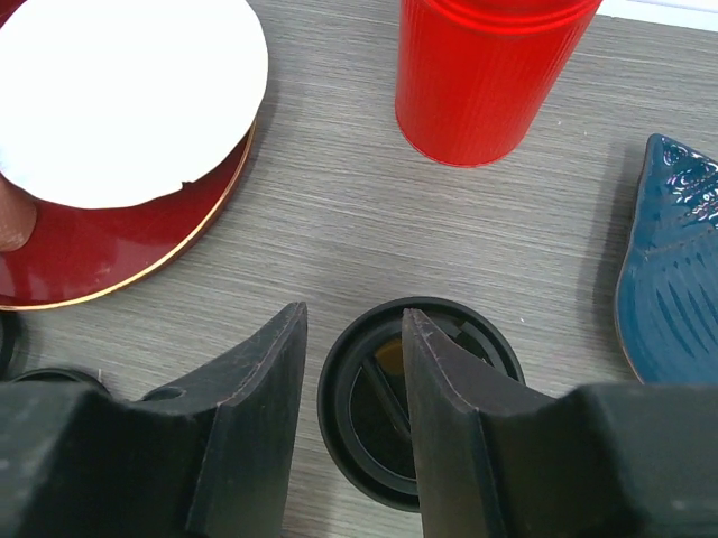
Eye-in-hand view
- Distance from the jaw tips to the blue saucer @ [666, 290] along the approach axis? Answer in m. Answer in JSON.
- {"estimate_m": 0.089}
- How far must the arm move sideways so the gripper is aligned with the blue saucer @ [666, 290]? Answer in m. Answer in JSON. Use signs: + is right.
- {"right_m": 0.202}
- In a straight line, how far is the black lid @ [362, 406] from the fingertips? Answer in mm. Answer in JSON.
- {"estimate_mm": 42}
